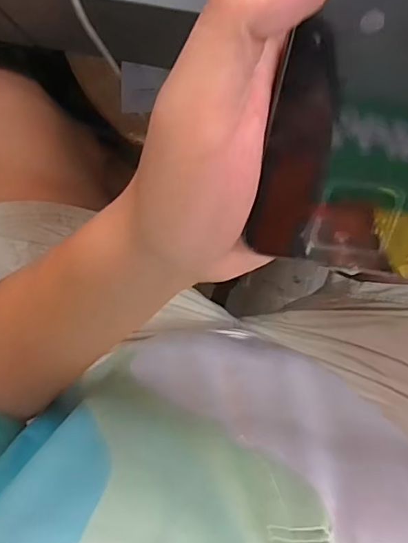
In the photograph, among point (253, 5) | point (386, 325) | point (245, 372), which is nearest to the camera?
point (253, 5)

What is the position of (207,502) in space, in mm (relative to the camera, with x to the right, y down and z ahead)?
(0, 111, 243)

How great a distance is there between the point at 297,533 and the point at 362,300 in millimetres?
340

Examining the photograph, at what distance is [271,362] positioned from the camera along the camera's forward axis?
16.33 inches

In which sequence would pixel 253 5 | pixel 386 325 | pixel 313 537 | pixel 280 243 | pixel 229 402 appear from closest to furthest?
pixel 253 5 → pixel 280 243 → pixel 313 537 → pixel 229 402 → pixel 386 325

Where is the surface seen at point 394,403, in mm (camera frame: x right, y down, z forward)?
(185, 128, 512)

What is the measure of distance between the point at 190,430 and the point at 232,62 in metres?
0.23

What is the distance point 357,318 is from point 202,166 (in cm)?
41.9

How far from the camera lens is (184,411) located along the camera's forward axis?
32.0cm

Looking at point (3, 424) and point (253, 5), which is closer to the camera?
point (253, 5)

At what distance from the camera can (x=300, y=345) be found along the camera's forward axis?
528 millimetres

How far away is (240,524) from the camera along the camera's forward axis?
9.39 inches

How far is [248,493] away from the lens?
0.851 ft

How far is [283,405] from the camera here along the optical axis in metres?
0.35

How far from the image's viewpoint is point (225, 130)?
0.15m

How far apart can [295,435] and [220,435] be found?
0.167 feet

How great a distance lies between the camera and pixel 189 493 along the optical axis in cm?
24.4

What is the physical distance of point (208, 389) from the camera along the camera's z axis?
1.151 feet

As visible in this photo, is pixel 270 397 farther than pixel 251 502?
Yes

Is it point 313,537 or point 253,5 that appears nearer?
point 253,5

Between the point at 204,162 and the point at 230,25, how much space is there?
0.131 feet

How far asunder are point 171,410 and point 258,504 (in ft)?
0.27

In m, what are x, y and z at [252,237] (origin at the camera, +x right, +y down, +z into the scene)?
(0.018, -0.013, 0.184)
